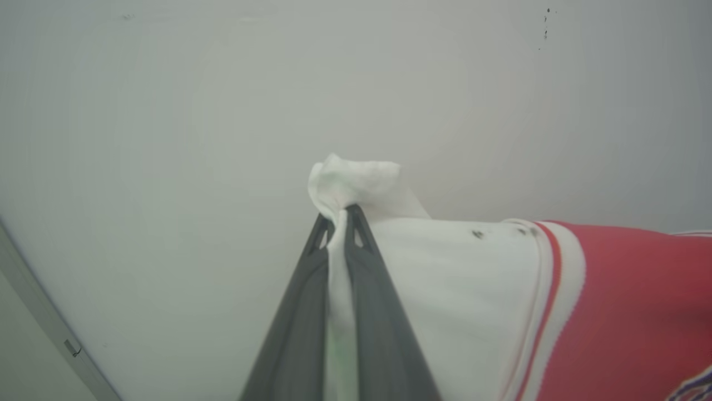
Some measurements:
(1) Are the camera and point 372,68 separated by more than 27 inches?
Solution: no
